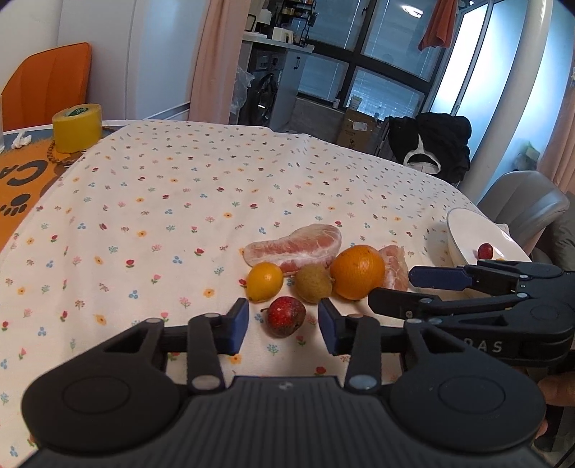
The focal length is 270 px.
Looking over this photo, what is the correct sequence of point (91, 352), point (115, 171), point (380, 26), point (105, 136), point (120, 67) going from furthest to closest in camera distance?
point (380, 26), point (120, 67), point (105, 136), point (115, 171), point (91, 352)

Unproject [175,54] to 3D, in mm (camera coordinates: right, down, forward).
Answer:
(-393, -669, 731)

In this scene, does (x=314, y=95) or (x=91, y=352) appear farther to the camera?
(x=314, y=95)

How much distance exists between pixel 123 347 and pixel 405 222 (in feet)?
1.025

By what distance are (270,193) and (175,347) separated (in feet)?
0.687

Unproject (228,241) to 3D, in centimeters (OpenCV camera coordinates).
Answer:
(-4.6, 0.1, 21.8)

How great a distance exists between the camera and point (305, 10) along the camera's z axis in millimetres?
1892

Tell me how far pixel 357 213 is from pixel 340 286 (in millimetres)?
130

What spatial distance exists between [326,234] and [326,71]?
2790 mm

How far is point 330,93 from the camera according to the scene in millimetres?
2483

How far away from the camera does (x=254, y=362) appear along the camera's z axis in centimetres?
14.8

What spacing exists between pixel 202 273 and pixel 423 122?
49.64 inches

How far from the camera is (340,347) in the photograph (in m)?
0.101

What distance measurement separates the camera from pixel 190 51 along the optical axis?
31.46 inches

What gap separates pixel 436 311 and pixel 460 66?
2.320 meters

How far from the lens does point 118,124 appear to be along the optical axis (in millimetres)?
359

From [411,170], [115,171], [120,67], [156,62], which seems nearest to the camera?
[115,171]

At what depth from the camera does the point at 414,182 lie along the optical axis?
44.3 cm

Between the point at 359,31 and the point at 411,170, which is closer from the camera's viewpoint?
the point at 411,170

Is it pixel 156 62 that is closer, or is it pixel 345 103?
pixel 156 62

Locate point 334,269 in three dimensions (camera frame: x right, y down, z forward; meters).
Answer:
(0.036, 0.021, 0.193)

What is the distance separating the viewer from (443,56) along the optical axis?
1793mm

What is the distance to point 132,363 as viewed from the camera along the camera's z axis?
0.197ft
